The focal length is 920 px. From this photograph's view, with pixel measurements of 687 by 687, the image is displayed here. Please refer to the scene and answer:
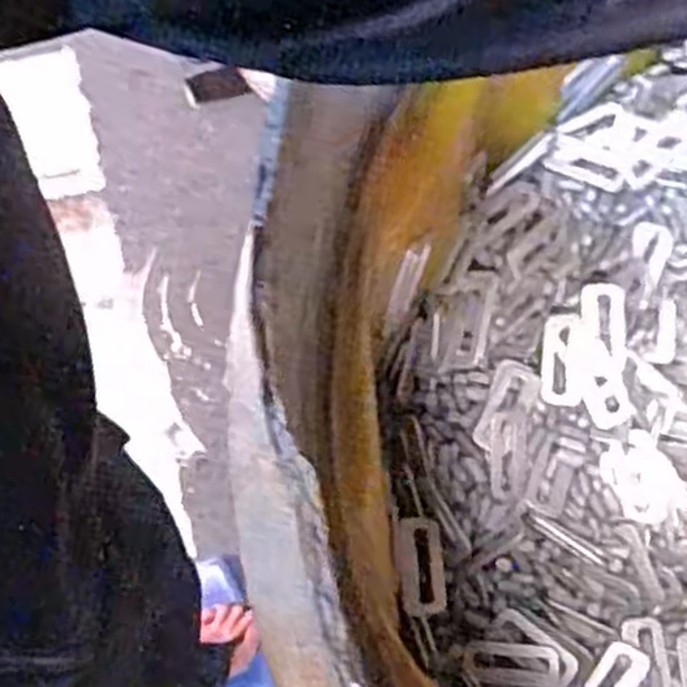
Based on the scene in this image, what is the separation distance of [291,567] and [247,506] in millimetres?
34

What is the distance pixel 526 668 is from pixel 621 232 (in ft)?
0.963

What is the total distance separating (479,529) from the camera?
56.9cm

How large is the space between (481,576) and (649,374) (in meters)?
0.195

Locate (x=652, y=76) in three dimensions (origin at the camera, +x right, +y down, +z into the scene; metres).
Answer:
(0.219, -0.184, 0.673)

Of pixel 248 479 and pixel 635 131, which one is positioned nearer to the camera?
pixel 248 479

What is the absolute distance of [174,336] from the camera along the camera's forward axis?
1.683 metres

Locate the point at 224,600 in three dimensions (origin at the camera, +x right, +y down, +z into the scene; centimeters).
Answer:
(-17.7, 38.5, 135.1)

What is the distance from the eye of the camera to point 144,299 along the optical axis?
170.8 cm

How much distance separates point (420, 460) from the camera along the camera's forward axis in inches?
22.67

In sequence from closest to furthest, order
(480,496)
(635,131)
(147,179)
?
(480,496), (635,131), (147,179)

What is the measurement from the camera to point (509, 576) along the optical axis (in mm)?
564

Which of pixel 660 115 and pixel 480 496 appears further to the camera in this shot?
pixel 660 115

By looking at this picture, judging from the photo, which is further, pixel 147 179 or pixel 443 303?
pixel 147 179

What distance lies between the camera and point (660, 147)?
0.644 meters

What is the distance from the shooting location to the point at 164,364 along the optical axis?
5.495 feet

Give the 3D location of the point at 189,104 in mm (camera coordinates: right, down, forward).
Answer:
(-276, -423, 1820)

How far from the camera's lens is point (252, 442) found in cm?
40.8

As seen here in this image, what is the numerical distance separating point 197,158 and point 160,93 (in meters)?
0.171

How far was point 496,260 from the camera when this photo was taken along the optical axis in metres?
0.642

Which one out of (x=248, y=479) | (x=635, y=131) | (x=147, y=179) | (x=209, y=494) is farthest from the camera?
(x=147, y=179)

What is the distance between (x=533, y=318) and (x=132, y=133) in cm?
134.3

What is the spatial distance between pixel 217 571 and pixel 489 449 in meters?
0.882
